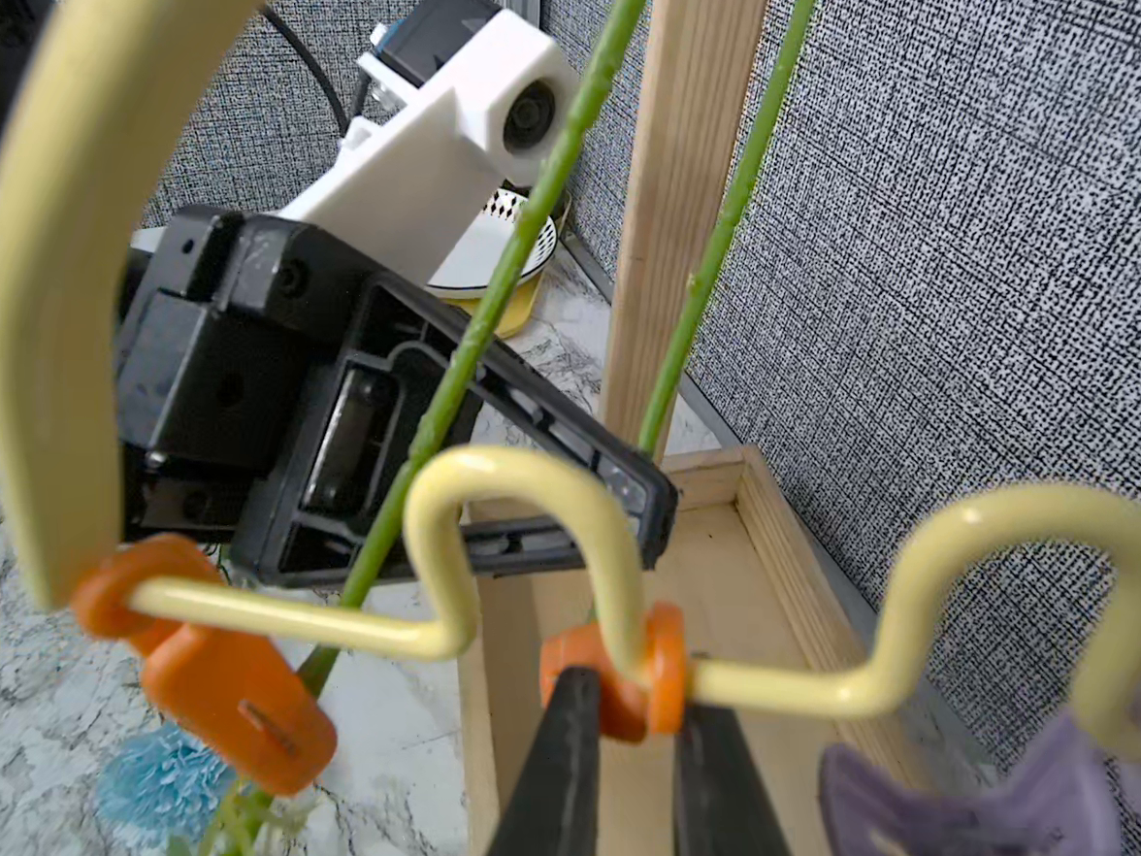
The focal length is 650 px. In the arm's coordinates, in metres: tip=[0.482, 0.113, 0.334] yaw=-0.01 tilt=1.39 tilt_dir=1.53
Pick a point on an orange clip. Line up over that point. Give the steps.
Orange clip: pixel (224, 686)
Where the gripper would land: (637, 709)
Gap right in the image ~ -0.070 m
Gap up in the image ~ 0.011 m
Image right, in the arm's axes = (cos(yaw), sin(yaw)) = (cos(-0.01), sin(-0.01)) = (1.000, -0.010)
Image up, in the arm's axes = (-sin(yaw), cos(yaw)) = (0.010, 1.000)
Move = gap right * image right + gap up * image up = -0.070 * (1.000, -0.010) + 0.011 * (0.010, 1.000) = (-0.070, 0.012) m
Goal = tip + move = (0.482, 0.113) + (-0.070, 0.012) = (0.412, 0.125) m
Length of the move = sqrt((-0.070)**2 + 0.012**2) = 0.071 m
Lined up to begin with (within 0.02 m)? 0.071 >= 0.02, so no
